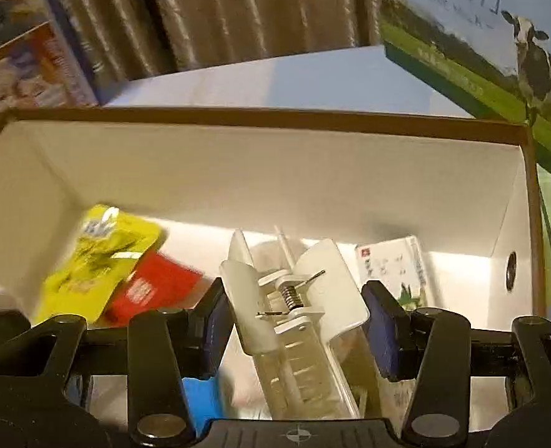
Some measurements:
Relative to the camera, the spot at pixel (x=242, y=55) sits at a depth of 58in.
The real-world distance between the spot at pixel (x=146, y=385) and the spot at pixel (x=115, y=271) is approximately 10in.
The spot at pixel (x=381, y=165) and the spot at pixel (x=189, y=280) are 6in apart.
